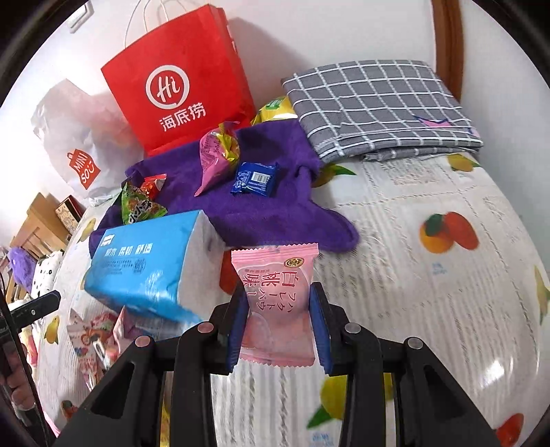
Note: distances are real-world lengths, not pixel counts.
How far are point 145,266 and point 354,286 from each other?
174 mm

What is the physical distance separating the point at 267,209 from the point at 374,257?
0.347 ft

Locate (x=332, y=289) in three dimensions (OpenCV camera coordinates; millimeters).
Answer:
(44, 46, 169)

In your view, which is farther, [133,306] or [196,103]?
[196,103]

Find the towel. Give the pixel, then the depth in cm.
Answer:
[268,199], 24.4 cm

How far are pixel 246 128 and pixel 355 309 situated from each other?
31.2cm

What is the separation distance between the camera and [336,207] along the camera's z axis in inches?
8.70

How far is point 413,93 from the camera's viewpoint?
0.28 meters

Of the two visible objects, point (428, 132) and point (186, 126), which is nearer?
point (428, 132)

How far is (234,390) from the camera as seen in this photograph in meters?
0.13

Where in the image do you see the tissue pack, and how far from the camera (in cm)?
[148,261], 15.0 cm

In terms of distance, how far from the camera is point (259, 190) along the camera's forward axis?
0.807 feet

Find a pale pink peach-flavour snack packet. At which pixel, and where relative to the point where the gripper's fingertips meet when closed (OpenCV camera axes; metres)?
[275,292], offset (-0.003, -0.004, -0.016)

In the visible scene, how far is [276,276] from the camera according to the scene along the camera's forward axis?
0.12 metres

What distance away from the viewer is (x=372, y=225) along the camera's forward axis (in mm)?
198

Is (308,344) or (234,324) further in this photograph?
(308,344)

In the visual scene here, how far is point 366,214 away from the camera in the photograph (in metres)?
0.21

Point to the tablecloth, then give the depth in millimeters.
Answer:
(430, 309), 135 millimeters

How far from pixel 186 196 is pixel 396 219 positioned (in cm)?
27.8

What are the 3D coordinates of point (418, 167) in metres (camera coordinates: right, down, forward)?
(0.193, -0.092, 0.237)

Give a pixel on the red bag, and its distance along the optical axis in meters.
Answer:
[179,79], 0.245 meters

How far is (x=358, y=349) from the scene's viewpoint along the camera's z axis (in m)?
0.06
